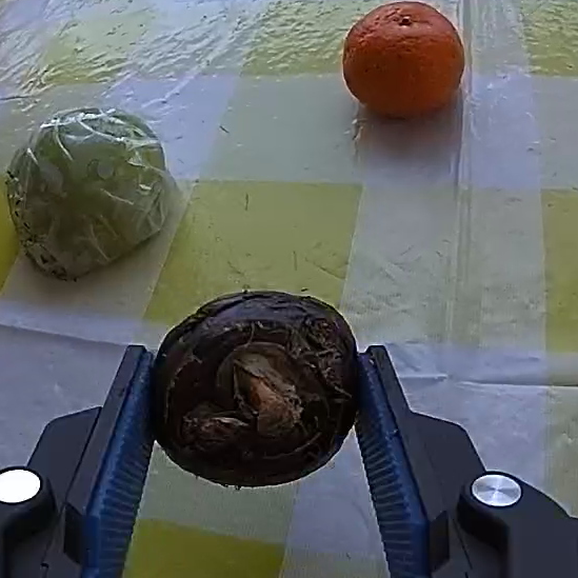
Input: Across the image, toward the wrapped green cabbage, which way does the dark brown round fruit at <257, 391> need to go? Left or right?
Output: left
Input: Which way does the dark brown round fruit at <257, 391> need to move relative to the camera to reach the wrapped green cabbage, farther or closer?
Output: farther
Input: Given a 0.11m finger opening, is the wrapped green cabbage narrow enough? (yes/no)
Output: yes
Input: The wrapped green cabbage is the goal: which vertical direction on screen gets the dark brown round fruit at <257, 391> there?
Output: up
